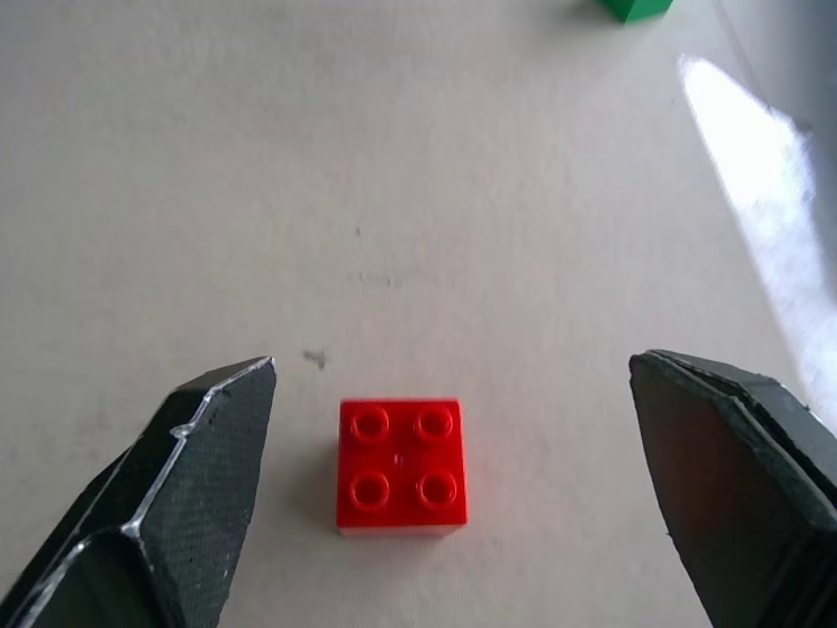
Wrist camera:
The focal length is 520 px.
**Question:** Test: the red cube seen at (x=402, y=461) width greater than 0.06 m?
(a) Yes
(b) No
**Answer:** (b)

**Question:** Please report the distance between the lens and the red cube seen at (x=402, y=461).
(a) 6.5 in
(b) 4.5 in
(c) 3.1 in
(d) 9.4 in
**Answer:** (b)

